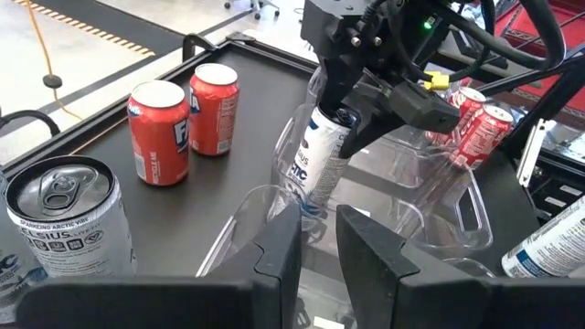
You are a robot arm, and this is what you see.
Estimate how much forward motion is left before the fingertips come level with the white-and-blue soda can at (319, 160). 7.5 in.
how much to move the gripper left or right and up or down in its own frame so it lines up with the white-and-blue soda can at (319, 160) Right 0.6 in; down 1.6 in.
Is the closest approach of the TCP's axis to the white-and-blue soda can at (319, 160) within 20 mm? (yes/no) No.
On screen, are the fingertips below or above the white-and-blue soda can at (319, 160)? Below.
